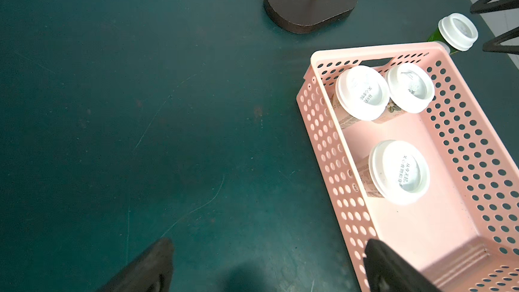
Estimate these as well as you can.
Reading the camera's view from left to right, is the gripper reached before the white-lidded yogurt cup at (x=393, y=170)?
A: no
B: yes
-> B
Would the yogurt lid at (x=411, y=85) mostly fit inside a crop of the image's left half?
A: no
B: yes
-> A
